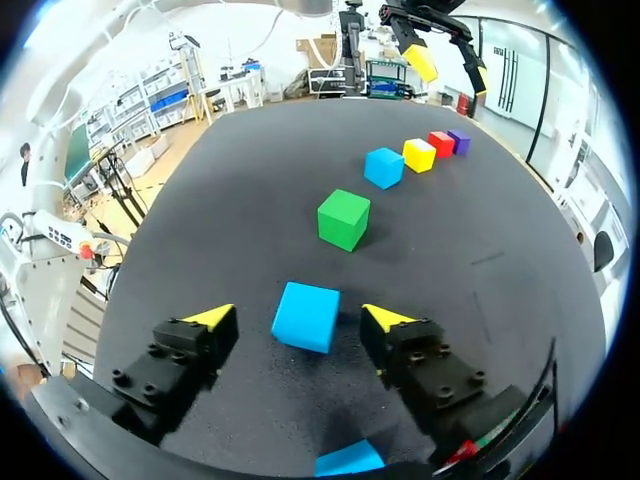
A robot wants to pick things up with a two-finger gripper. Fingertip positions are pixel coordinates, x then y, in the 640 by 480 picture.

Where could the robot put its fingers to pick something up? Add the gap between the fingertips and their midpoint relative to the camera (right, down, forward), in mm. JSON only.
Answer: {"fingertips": [[315, 214], [373, 240]], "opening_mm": 53, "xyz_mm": [30, -5, 166]}

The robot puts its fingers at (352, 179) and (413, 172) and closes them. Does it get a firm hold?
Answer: Yes

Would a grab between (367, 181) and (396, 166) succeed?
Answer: Yes

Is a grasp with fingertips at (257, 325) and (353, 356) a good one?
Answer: Yes

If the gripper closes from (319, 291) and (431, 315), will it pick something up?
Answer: No

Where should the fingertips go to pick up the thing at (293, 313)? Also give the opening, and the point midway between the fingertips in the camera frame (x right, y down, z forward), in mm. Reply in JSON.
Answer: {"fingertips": [[268, 315], [352, 334]], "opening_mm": 52, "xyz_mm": [2, 55, 117]}

